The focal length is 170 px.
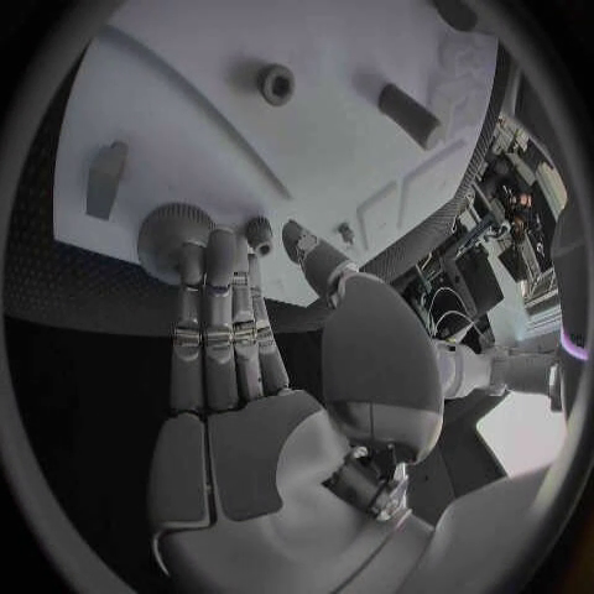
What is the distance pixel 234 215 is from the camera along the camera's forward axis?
4.45 inches

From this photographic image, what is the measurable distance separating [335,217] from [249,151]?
0.106 m

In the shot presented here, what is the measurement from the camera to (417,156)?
0.117 m

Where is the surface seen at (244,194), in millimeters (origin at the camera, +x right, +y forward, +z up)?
(-32, 103, 56)

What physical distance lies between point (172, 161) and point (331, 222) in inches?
5.70

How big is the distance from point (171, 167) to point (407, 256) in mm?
543

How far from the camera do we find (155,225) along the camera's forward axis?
0.081 meters

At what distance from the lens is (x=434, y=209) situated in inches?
9.08

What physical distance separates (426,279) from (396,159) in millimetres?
1227

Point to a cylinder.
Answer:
[410,115]

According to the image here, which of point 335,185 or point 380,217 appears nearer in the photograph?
point 335,185

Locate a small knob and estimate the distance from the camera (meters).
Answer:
(256, 232), 0.120 meters

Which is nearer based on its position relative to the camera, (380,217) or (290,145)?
(290,145)

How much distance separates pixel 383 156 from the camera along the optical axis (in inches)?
4.29

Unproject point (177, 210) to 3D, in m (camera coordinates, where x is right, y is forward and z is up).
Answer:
(-0.071, 0.084, 0.043)

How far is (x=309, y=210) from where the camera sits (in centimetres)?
14.0

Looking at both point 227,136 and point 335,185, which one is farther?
point 335,185

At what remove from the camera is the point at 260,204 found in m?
0.115

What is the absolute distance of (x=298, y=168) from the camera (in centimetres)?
9.1
